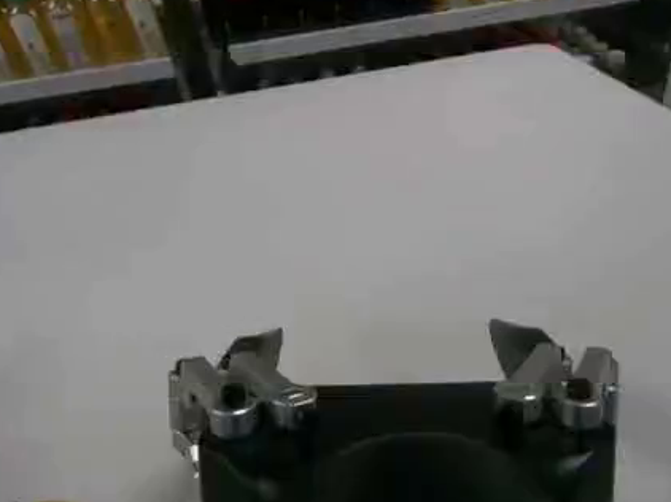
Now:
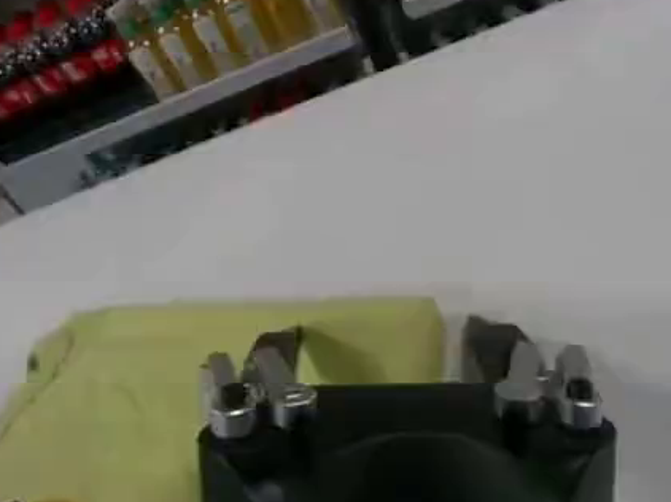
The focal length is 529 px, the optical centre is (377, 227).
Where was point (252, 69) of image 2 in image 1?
[70, 76]
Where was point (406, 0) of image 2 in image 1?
[233, 47]
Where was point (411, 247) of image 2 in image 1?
[131, 242]
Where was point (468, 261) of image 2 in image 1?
[167, 255]
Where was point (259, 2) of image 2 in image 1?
[88, 15]
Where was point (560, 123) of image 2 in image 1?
[275, 168]
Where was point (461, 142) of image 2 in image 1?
[203, 171]
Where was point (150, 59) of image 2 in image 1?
out of view
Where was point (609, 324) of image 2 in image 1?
[235, 300]
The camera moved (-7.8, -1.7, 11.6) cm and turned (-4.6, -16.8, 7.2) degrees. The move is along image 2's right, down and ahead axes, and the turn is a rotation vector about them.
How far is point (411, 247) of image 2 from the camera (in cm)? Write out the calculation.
In image 1: (131, 242)
Lens distortion: small
Without the rotation = (131, 242) rotated by (4.6, 16.8, -7.2) degrees = (302, 219)
Disparity in x = 302 - 411 = -109 px
Pixels from centre = 302 - 377 = -75 px
Depth = (focal length * move right - pixels from centre * move ahead) / disparity = (529 * (-7.8) - (-75) * 11.6) / (-109) = (-4126.2 - (-870)) / (-109) = -3256.2 / (-109) = 29.9 cm
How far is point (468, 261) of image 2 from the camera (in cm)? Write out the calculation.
In image 1: (167, 255)
Lens distortion: small
Without the rotation = (167, 255) rotated by (4.6, 16.8, -7.2) degrees = (334, 227)
Disparity in x = 334 - 468 = -134 px
Pixels from centre = 334 - 377 = -43 px
Depth = (focal length * move right - pixels from centre * move ahead) / disparity = (529 * (-7.8) - (-43) * 11.6) / (-134) = (-4126.2 - (-498.8)) / (-134) = -3627.4 / (-134) = 27.1 cm
